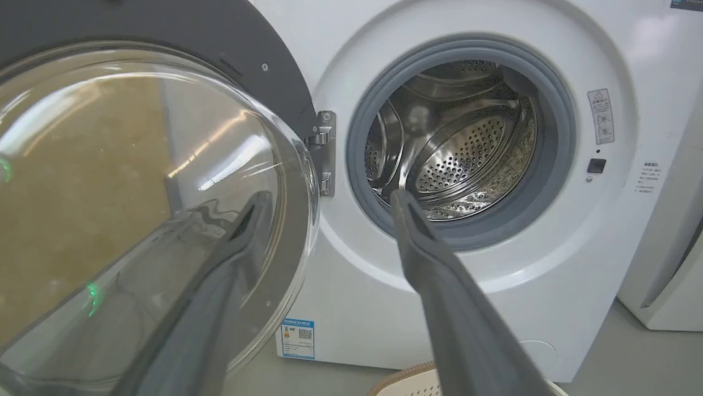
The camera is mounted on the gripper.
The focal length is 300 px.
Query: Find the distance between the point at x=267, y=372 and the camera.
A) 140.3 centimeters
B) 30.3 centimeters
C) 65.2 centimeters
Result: C
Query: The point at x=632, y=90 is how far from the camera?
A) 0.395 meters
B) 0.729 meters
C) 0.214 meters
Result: A
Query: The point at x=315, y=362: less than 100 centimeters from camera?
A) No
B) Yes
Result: B
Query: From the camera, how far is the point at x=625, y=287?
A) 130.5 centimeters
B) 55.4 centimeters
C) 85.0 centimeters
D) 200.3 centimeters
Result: C
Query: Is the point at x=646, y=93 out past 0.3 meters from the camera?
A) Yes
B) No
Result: A
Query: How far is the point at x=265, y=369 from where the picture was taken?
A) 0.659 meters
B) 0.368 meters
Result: A
